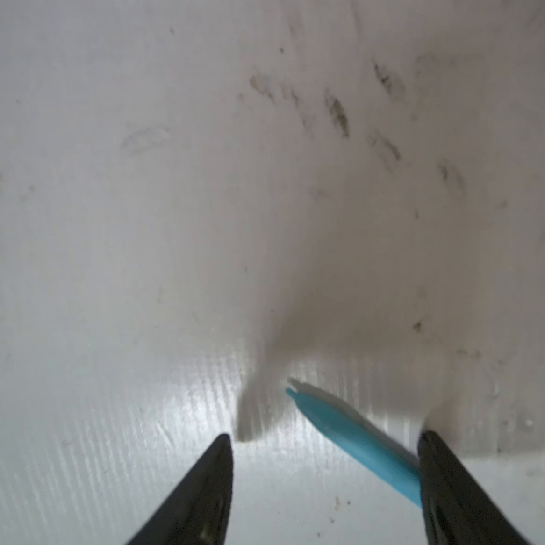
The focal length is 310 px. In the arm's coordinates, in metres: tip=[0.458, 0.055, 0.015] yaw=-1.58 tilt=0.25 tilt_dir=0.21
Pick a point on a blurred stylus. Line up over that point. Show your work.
Blurred stylus: pixel (351, 447)
Spot straight below the gripper: (318, 452)
Offset right in the picture ≈ 0.010 m
Offset up in the picture ≈ 0.005 m
Picture right, in the arm's axes = (cos(yaw), sin(yaw)) = (cos(-1.58), sin(-1.58)) = (-0.009, -1.000)
Picture up, in the arm's axes = (-sin(yaw), cos(yaw)) = (1.000, -0.009)
Move = offset right × picture right + offset up × picture up = 0.010 × (-0.009, -1.000) + 0.005 × (1.000, -0.009) = (0.005, -0.010) m
Target = tip + move = (0.458, 0.055) + (0.005, -0.010) = (0.463, 0.045) m
Distance to move = √(0.005² + (-0.010)²) = 0.011 m
Already lined up (within 0.02 m)? 0.011 < 0.02, so yes
